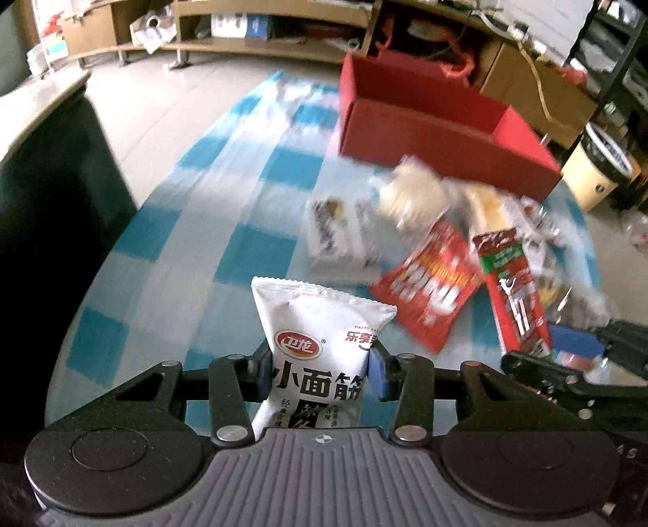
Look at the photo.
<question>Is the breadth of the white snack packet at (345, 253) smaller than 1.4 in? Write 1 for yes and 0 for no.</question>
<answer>0</answer>
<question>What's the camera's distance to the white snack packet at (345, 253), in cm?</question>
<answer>Roughly 23.8 cm</answer>
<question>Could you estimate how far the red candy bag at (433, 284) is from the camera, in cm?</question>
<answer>Roughly 24.2 cm</answer>
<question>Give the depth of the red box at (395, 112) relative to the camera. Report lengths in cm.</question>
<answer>Roughly 25.5 cm</answer>
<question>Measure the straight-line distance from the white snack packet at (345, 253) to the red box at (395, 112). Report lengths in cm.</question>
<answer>Roughly 14.8 cm</answer>
